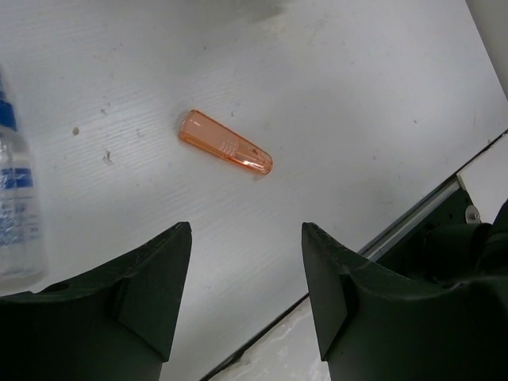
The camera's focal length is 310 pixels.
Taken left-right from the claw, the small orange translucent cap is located 3.6 cm to the left.
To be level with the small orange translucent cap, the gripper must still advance 11.6 cm.
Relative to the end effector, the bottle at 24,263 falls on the left.
